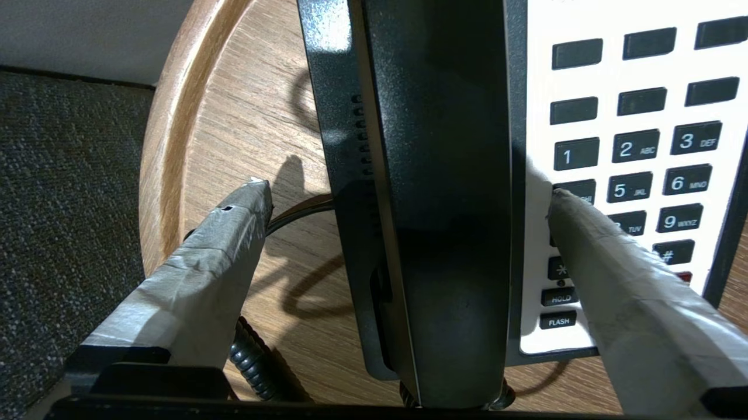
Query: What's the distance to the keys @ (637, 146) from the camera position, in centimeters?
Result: 13 cm
